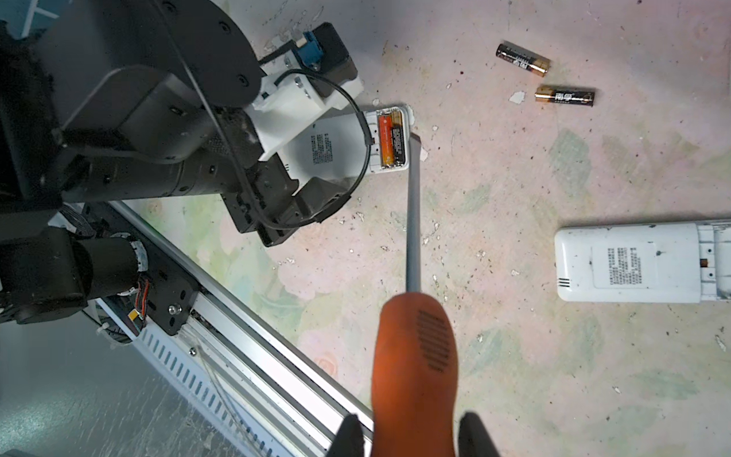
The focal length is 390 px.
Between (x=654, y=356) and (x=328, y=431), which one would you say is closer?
(x=654, y=356)

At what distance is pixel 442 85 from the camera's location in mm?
336

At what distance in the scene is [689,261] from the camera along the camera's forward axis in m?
0.251

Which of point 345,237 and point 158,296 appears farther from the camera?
point 158,296

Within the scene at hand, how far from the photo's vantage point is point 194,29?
184 millimetres

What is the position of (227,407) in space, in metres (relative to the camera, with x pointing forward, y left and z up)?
(0.456, 0.149, -0.185)

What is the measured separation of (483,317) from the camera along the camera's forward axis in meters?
0.334

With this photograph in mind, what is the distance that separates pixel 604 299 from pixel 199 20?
1.012 ft

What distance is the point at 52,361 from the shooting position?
59.6 cm

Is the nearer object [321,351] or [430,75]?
[430,75]

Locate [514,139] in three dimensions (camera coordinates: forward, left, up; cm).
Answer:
(31.3, -12.7, 7.0)

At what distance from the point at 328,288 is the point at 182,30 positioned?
10.38 inches

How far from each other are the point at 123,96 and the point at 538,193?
28.1cm

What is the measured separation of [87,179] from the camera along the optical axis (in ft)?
0.684

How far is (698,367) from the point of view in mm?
268

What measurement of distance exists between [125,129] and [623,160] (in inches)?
12.71

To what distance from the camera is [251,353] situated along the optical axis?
17.55 inches

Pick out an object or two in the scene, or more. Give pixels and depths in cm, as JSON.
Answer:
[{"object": "screwdriver", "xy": [415, 352], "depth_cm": 9.4}, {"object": "empty remote", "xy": [638, 262], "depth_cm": 26.5}, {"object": "loose battery", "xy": [521, 57], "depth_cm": 29.8}, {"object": "worktop", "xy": [621, 418], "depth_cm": 29.3}, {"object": "ridged aluminium rail", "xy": [228, 323], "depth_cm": 45.7}]
